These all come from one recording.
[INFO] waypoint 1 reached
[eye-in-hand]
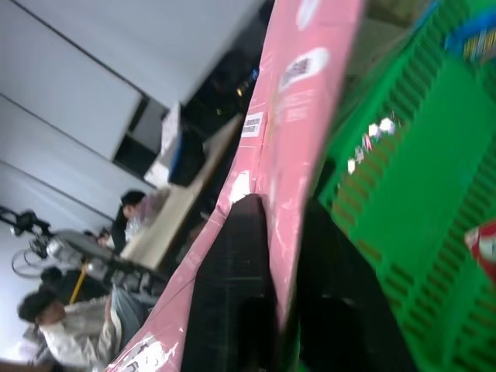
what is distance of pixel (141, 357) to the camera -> around 91 mm
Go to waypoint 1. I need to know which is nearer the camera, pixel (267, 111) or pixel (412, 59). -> pixel (267, 111)
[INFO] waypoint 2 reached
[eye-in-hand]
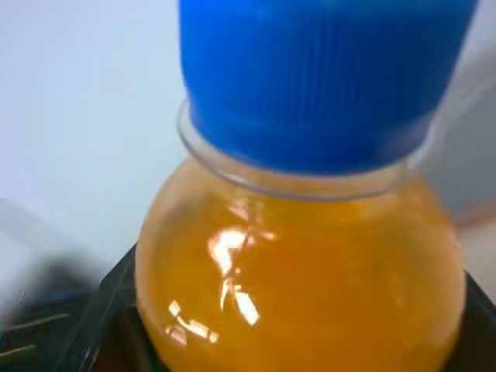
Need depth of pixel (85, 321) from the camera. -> around 65 mm
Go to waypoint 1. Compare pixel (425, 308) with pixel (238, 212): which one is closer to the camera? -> pixel (238, 212)
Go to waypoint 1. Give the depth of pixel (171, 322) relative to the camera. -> around 94 mm
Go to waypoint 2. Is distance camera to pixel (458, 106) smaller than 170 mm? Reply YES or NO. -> NO
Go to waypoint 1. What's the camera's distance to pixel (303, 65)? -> around 84 mm
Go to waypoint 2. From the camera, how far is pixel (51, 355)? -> around 63 mm
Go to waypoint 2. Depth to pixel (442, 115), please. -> around 418 mm
